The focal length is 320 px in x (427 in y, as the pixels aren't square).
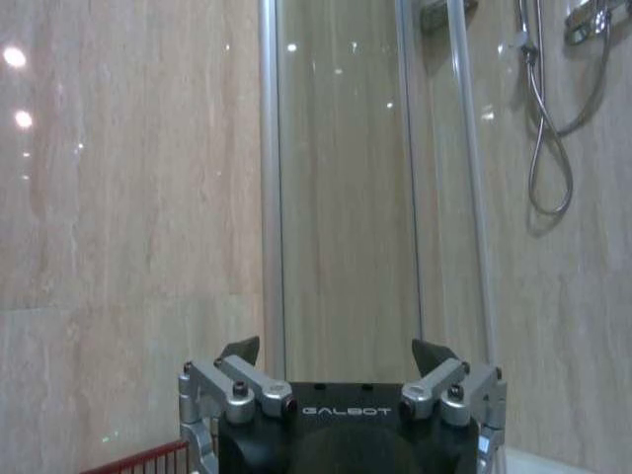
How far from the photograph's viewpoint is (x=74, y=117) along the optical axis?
1.692 ft

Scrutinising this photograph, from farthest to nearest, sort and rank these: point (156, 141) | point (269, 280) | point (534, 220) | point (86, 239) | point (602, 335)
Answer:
point (534, 220), point (602, 335), point (269, 280), point (156, 141), point (86, 239)

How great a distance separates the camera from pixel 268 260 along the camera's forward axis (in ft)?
2.38

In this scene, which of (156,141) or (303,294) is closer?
(156,141)

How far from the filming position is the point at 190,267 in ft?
2.02

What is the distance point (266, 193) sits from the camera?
2.417 feet

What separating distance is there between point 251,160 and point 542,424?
108.9cm

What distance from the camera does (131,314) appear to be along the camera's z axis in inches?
21.49

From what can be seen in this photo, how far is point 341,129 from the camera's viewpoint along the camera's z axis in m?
0.70

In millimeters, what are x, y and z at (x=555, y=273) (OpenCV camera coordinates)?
(747, 81, 1029)

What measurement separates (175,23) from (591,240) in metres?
1.21

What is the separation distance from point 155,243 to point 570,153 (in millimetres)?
1203

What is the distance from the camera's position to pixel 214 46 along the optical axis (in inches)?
26.98

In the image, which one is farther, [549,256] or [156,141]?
[549,256]

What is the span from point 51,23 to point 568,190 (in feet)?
4.36

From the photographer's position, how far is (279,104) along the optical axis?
74.9cm

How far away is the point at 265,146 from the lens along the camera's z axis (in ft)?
2.44

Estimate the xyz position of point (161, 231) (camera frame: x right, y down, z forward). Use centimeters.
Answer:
(-29.8, -1.1, 58.7)

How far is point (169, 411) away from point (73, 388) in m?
0.15

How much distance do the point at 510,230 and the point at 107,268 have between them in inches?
46.61

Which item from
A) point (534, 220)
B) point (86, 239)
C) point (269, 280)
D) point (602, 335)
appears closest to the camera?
point (86, 239)

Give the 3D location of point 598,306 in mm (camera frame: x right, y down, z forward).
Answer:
(820, 150, 953)
